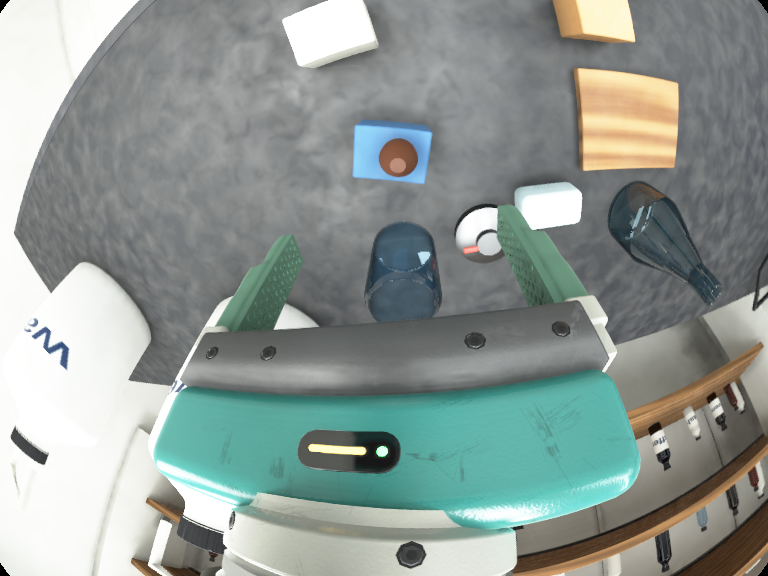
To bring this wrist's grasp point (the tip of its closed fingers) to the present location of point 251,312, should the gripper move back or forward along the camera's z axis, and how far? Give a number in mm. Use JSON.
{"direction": "back", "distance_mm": 42}

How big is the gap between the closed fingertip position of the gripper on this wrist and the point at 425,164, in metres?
0.169

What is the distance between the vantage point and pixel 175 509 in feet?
3.345

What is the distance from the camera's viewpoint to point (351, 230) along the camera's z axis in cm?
40.0

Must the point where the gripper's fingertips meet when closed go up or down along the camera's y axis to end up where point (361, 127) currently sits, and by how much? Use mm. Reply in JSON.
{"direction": "up", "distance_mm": 134}

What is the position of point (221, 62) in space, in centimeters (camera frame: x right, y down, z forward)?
(-20.7, -28.7, 23.9)

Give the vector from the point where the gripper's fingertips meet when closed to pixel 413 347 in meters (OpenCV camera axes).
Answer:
(0.001, 0.042, -0.089)

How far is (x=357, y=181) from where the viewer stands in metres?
0.351

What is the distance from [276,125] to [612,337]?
2.584 feet

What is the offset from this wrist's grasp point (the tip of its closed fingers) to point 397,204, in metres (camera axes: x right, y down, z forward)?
(0.013, -0.083, 0.220)

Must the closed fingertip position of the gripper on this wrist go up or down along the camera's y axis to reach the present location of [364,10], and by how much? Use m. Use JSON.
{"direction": "up", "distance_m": 0.231}

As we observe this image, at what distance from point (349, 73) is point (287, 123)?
99 mm

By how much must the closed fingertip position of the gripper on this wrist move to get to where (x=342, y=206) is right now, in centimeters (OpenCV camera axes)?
(-6.2, -8.2, 22.6)

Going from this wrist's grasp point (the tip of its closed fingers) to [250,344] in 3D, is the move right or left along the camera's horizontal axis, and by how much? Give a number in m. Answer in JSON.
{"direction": "left", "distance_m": 0.042}

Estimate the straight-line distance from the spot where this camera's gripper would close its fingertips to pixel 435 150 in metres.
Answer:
0.226

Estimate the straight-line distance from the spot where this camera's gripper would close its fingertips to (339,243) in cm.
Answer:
27.7

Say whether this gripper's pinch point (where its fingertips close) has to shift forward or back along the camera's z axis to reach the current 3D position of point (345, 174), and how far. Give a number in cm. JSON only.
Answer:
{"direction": "forward", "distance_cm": 19.6}

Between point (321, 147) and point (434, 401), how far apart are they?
0.348m

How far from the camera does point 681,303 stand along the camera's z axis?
43.7 cm

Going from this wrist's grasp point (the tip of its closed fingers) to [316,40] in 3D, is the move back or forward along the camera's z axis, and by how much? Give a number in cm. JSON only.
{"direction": "forward", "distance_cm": 4.6}
